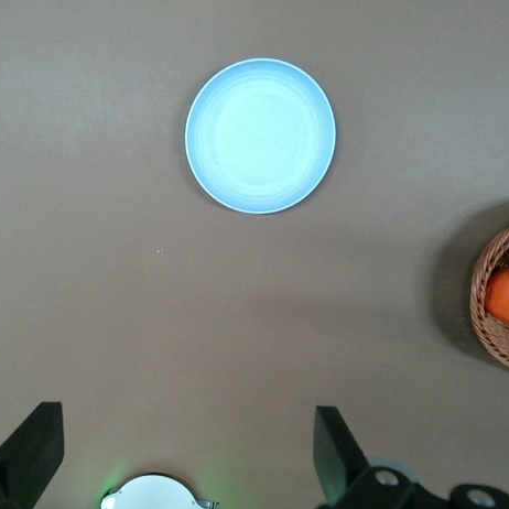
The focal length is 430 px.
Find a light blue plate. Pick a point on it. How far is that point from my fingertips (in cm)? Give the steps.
Where the fingertips would meet: at (189, 430), depth ≈ 16.4 cm
Light blue plate: at (260, 127), depth ≈ 58.0 cm
Forward = object depth - fingertip depth = 58.0 - 16.4 = 41.6 cm
Right of the fingertips ≈ 7.1 cm
Down from the fingertips ≈ -25.5 cm
Total distance = √(forward² + right² + down²) = √(41.6² + 7.1² + (-25.5)²) = 49.3 cm
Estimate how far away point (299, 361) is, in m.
0.669
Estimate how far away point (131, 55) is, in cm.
56.8
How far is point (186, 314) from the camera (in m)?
0.656
